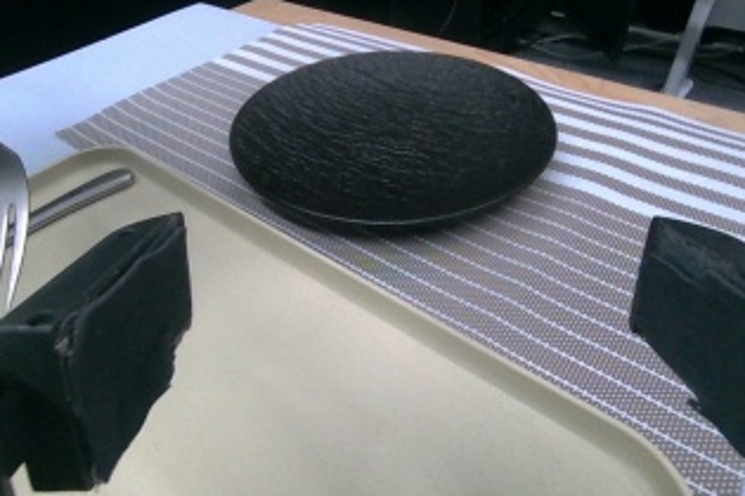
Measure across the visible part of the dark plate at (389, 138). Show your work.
True size ≈ 20.0 cm
Edge pixels: (230, 140), (554, 140)
Size in the image = 554 - 230 = 324 px
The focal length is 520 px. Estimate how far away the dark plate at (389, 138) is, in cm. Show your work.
Depth = focal length × true size / size in the image = 520 × 20.0 / 324 = 32.1 cm
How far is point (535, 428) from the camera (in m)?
0.196
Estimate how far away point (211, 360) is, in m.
0.228
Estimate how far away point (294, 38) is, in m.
0.507
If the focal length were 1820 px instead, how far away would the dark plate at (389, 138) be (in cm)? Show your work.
Depth = focal length × true size / size in the image = 1820 × 20.0 / 324 = 112.3 cm
